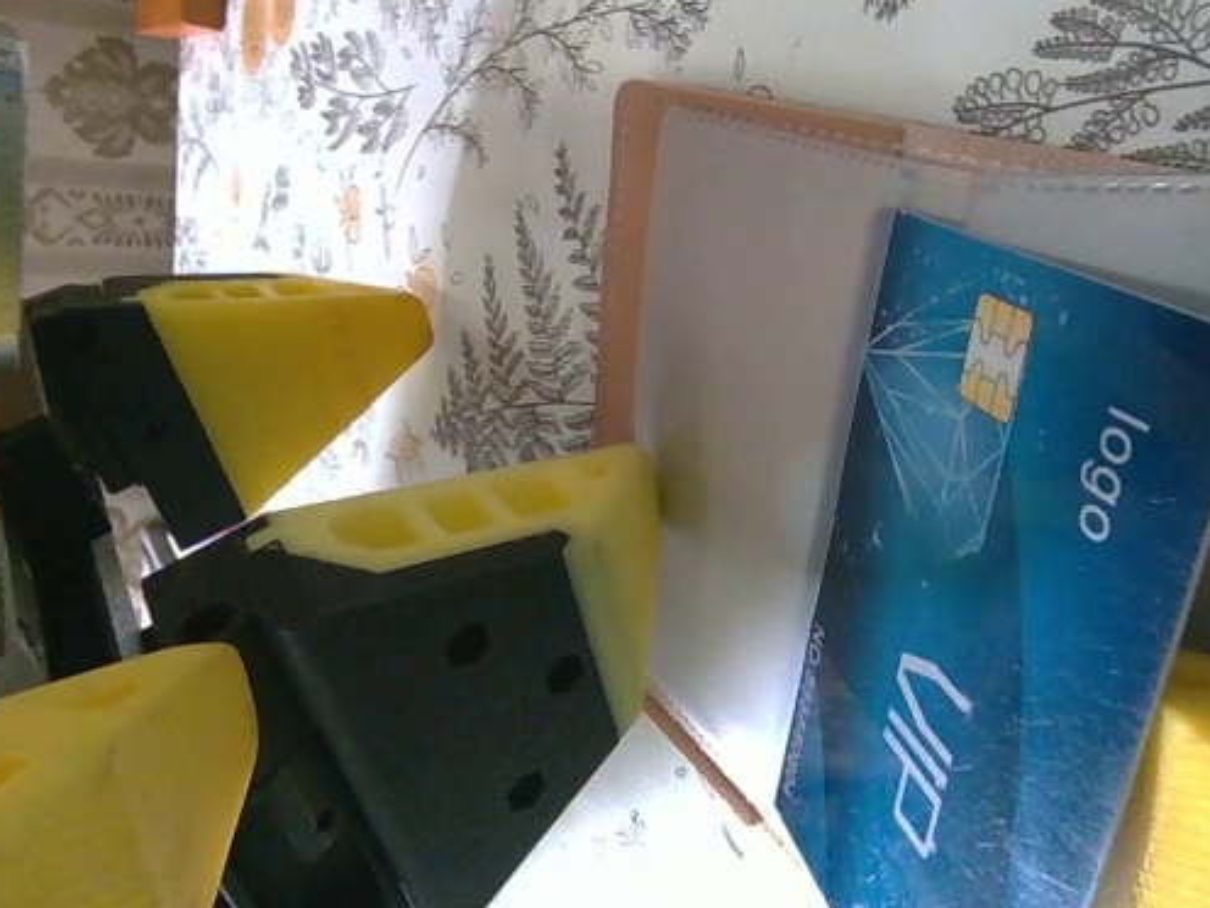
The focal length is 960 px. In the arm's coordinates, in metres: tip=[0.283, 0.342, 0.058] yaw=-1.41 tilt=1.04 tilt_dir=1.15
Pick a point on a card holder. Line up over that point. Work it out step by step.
Card holder: at (745, 213)
Where the gripper would land: (857, 635)
Offset right in the image ≈ -0.028 m
Offset up in the image ≈ 0.054 m
Image right, in the arm's axes = (cos(yaw), sin(yaw)) = (cos(-1.41), sin(-1.41)) = (0.160, -0.987)
Image up, in the arm's axes = (-sin(yaw), cos(yaw)) = (0.987, 0.160)
Move = offset right · image right + offset up · image up = -0.028 · (0.160, -0.987) + 0.054 · (0.987, 0.160) = (0.049, 0.036) m
Goal = tip + move = (0.283, 0.342) + (0.049, 0.036) = (0.332, 0.378) m
Length of the move = √(0.049² + 0.036²) = 0.061 m
Lined up to begin with (within 0.02 m)? 0.061 ≥ 0.02, so no
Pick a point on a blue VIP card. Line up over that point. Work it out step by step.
Blue VIP card: at (1050, 421)
Where the gripper would land: (857, 635)
Offset right in the image ≈ 0.028 m
Offset up in the image ≈ 0.026 m
Image right, in the arm's axes = (cos(yaw), sin(yaw)) = (cos(-1.41), sin(-1.41)) = (0.160, -0.987)
Image up, in the arm's axes = (-sin(yaw), cos(yaw)) = (0.987, 0.160)
Move = offset right · image right + offset up · image up = 0.028 · (0.160, -0.987) + 0.026 · (0.987, 0.160) = (0.030, -0.023) m
Goal = tip + move = (0.283, 0.342) + (0.030, -0.023) = (0.313, 0.319) m
Length of the move = √(0.030² + (-0.023)²) = 0.038 m
Lined up to begin with (within 0.02 m)? 0.038 ≥ 0.02, so no
